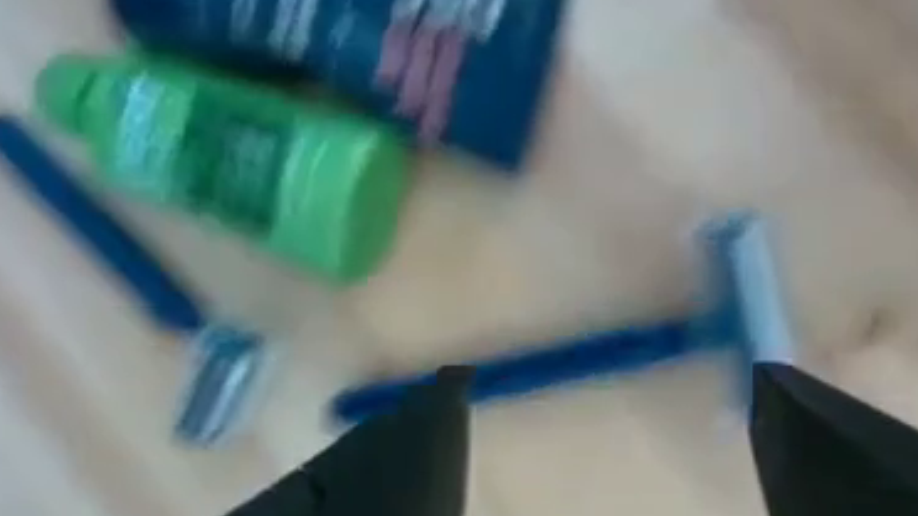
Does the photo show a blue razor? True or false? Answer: true
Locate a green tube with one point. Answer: column 235, row 154
